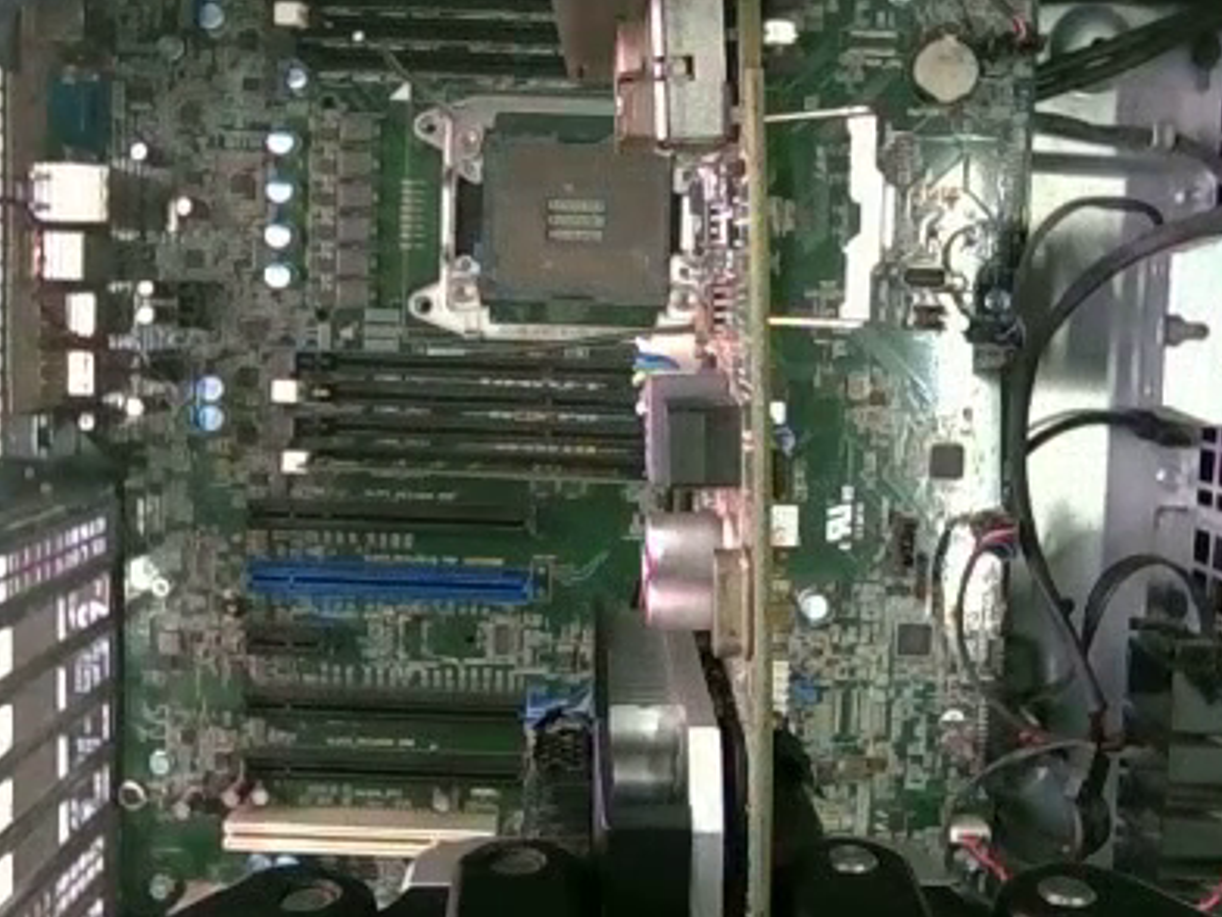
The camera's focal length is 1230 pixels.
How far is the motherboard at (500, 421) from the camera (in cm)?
37.7
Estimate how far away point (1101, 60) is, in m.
0.393
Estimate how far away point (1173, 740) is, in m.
0.326
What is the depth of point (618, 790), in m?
0.113
